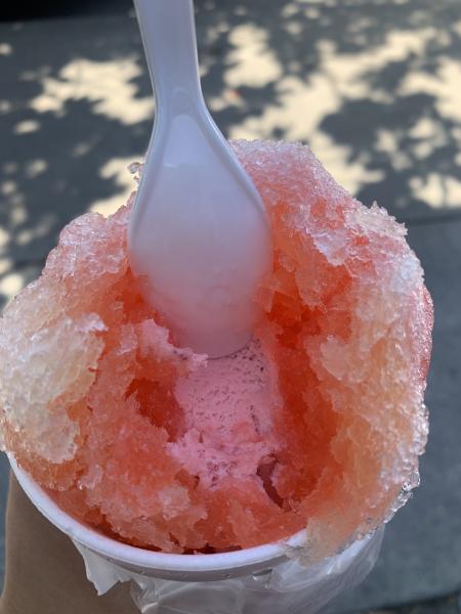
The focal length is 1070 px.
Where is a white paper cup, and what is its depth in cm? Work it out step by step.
Position in the image: (154, 558)
Edges: (23, 488), (285, 560)
Apparent span = √((285 - 23)² + (560 - 488)²) = 272 px
Physical span ≈ 7.0 cm
Distance from the camera = focal length × physical span / apparent span = 1070 × 7.0 / 272 = 27.5 cm
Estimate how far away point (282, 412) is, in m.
0.310
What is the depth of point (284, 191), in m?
0.310
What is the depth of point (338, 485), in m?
0.277
